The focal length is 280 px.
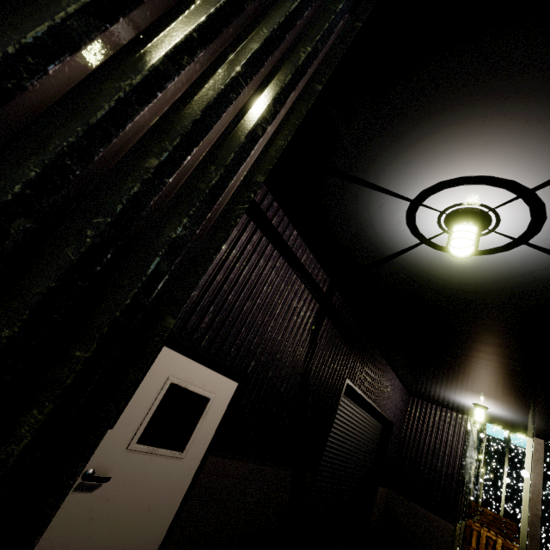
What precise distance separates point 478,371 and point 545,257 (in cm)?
443

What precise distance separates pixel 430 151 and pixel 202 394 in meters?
3.72

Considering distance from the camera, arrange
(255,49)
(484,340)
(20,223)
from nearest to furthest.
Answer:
(20,223) → (255,49) → (484,340)

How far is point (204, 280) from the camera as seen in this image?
10.9 feet

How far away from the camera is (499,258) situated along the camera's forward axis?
3.25m

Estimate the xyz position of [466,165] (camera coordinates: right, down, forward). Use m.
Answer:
(1.75, -1.00, 2.51)

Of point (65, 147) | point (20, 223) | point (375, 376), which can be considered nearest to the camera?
point (20, 223)

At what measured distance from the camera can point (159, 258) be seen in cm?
83

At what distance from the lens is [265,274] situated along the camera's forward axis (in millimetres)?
4145

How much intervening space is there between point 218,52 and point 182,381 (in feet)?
10.8

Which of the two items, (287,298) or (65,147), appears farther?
(287,298)

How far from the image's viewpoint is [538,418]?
23.5ft

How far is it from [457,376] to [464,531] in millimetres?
12825

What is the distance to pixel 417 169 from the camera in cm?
275

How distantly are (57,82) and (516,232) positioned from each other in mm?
3759

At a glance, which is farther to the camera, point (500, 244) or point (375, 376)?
point (375, 376)

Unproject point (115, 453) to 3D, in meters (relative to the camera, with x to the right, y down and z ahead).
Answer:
(-1.63, 1.82, 2.81)

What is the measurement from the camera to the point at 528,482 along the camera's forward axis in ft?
36.9

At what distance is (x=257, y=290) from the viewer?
13.2 feet

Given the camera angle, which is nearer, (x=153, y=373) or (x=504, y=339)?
(x=153, y=373)

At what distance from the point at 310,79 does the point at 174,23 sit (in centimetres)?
72

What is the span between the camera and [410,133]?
249 centimetres

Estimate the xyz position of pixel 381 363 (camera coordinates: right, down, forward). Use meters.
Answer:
(3.22, 2.67, 8.34)
